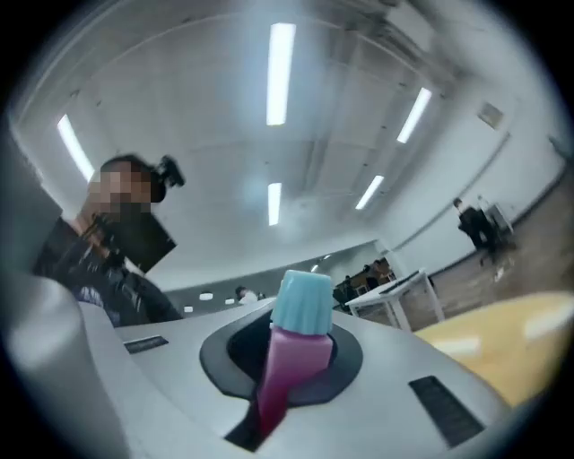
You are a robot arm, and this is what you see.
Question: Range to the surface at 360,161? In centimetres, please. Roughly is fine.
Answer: about 373 centimetres

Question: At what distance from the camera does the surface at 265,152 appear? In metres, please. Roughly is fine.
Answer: about 3.05 metres

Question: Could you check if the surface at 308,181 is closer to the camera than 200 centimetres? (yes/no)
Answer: no

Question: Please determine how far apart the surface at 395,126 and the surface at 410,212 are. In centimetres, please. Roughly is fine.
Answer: about 297 centimetres

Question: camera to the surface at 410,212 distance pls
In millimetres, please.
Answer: about 3912 millimetres

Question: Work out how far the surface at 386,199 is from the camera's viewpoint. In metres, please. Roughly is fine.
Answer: about 4.89 metres

